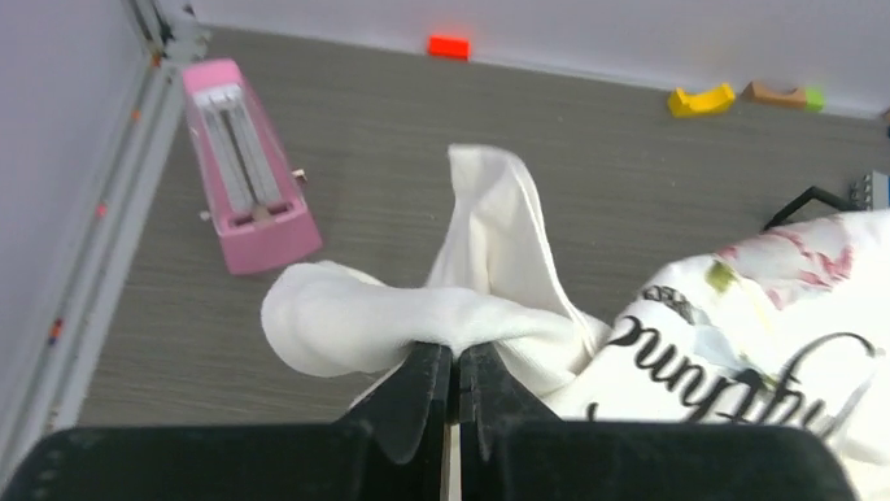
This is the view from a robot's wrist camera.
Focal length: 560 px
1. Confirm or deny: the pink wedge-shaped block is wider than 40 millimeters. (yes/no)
Yes.
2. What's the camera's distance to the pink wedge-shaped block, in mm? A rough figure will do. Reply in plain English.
From the look of it, the pink wedge-shaped block is 449 millimeters from the camera.
